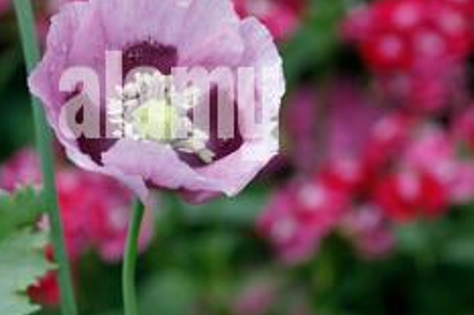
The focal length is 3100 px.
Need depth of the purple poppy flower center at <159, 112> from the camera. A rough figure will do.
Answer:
1.13 metres.
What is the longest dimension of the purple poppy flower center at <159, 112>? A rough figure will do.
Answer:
0.04 metres.
